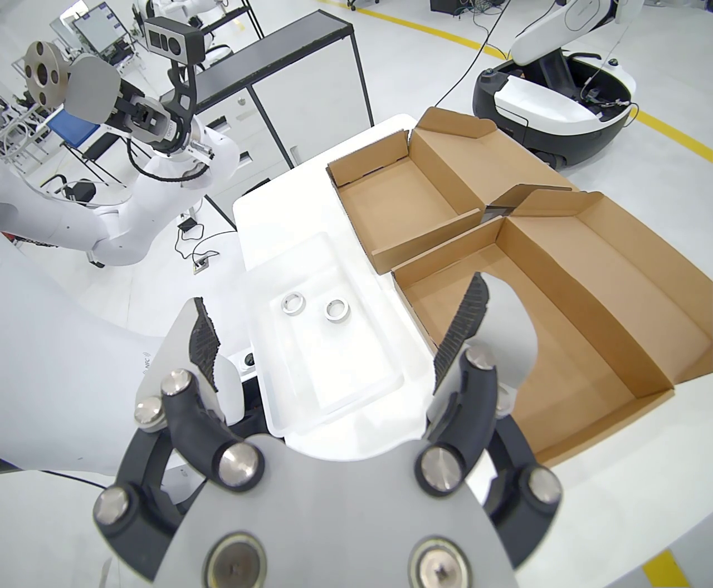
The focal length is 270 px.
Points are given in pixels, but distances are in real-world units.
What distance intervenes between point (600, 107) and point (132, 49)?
579.4 centimetres

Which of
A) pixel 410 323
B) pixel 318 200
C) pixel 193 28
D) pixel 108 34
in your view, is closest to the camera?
pixel 193 28

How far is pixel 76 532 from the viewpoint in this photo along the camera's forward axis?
3.930 ft

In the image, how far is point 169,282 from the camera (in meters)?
1.881

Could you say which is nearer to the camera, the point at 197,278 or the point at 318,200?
the point at 318,200

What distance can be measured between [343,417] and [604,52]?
2113 millimetres

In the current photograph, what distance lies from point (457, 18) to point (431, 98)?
60.31 inches

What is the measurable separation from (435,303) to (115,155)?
472.0cm

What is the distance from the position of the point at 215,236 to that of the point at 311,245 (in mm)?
1724

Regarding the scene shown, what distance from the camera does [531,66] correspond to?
4.203 ft

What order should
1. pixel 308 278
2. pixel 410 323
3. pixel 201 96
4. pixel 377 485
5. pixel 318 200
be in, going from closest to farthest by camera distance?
1. pixel 377 485
2. pixel 410 323
3. pixel 308 278
4. pixel 318 200
5. pixel 201 96

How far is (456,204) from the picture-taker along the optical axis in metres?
0.546

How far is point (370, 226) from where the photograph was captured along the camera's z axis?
23.77 inches

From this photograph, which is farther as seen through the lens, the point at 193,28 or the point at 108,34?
the point at 108,34

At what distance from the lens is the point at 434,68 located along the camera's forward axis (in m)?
2.240

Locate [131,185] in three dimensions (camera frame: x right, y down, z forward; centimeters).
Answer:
(-231.3, -106.1, 280.5)

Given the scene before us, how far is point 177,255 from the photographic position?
2.001 metres

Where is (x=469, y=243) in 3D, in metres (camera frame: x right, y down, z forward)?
(0.222, -0.071, 0.474)

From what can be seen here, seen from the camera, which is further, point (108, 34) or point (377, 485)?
point (108, 34)

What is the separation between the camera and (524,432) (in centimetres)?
34.1

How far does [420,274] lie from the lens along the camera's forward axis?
48.8cm

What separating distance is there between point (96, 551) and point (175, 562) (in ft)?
6.634

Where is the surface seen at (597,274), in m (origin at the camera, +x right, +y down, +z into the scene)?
(0.385, -0.014, 0.384)
